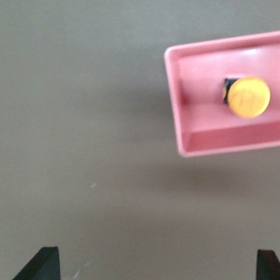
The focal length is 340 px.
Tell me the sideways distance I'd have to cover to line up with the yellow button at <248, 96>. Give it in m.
0.073 m right, roughly.

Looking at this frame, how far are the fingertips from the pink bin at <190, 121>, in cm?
About 25.1 cm straight-line.

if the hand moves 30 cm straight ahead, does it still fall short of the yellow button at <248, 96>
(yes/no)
no

